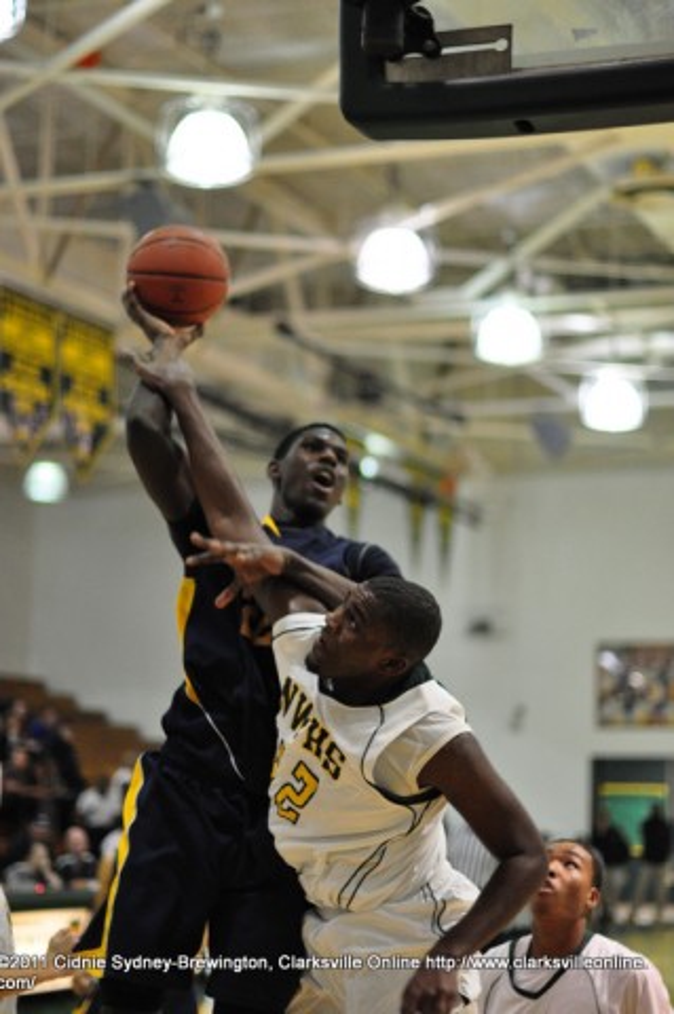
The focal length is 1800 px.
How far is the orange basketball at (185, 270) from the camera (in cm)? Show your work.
Edges: (126, 275), (230, 275)
Actual size ≈ 24.6 cm
Apparent size = 230 − 126 = 104 px
Depth = focal length × actual size / apparent size = 1800 × 24.6 / 104 = 425.8 cm
